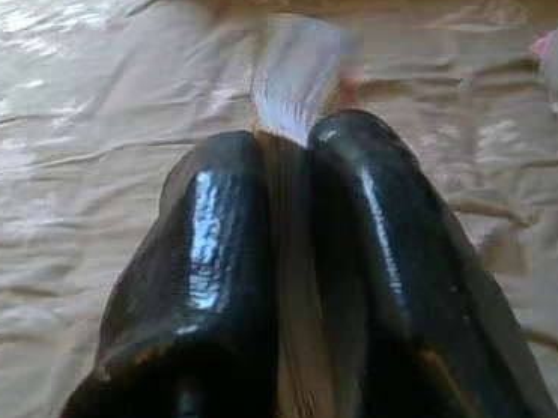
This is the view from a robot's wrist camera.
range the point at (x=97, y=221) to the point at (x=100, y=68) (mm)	289
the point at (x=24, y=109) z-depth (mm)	749
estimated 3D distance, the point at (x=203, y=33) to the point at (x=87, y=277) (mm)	432
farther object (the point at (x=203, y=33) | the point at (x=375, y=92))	point at (x=203, y=33)
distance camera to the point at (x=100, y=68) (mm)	803
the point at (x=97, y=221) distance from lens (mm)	607
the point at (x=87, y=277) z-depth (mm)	556
